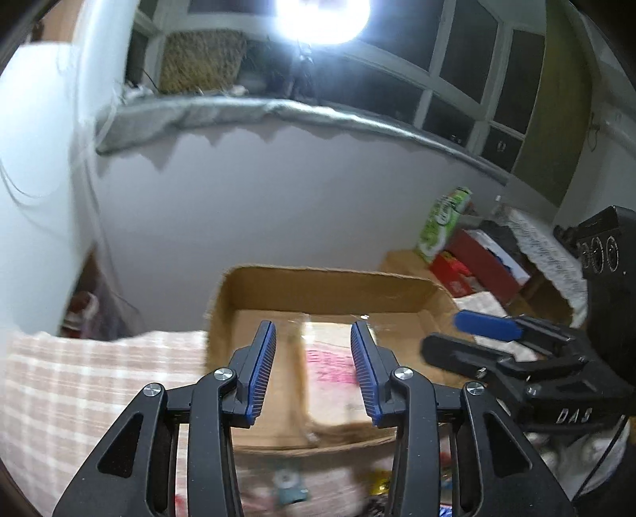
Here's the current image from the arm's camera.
The spot at (x=388, y=108) or the spot at (x=372, y=235): which one is farther away from the camera?
It's the spot at (x=388, y=108).

The spot at (x=251, y=430) or the spot at (x=148, y=345): which one is farther away from the camera?
It's the spot at (x=148, y=345).

The spot at (x=235, y=193) or the spot at (x=211, y=143): which one is farther away from the camera?
It's the spot at (x=235, y=193).

Need depth of the spot at (x=198, y=180) from the camera.
I'd say 50.1 cm.

Based on this photo, what's the distance between the spot at (x=235, y=193) and the spot at (x=251, y=430)?
It comes to 51.7 cm.

